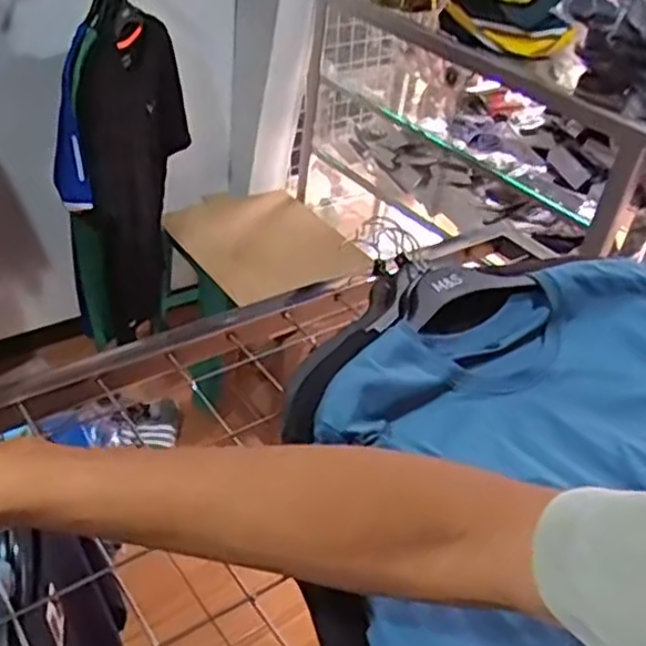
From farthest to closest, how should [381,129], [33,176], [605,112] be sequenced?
[381,129] > [33,176] > [605,112]

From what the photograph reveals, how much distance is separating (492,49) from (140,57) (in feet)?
2.41

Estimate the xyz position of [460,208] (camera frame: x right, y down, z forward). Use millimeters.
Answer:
(332, -276, 1802)

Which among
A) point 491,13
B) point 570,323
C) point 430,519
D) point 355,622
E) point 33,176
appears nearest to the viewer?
point 430,519

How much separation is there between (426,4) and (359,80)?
21.67 inches

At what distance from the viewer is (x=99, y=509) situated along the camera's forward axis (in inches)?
13.79

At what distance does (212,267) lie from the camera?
70.53 inches

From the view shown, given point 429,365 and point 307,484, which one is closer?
point 307,484

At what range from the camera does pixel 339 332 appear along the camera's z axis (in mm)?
677

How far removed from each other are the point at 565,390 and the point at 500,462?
0.12m

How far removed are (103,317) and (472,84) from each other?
1005 millimetres

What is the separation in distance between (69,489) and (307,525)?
0.12 metres

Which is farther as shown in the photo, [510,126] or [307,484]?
[510,126]

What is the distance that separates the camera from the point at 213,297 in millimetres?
1822

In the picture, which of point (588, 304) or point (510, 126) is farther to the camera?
point (510, 126)

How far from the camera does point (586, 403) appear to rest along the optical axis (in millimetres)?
639

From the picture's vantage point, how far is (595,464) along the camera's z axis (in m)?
0.58

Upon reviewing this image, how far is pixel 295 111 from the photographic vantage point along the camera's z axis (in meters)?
2.06

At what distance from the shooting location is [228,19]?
187.1cm

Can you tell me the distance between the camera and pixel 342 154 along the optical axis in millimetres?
2059

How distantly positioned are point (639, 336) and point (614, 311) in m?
0.03

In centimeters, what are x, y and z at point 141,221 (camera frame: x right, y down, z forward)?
(-41.8, -23.4, 170.0)

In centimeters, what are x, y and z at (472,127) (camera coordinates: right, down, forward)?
(34.0, -44.3, 169.7)
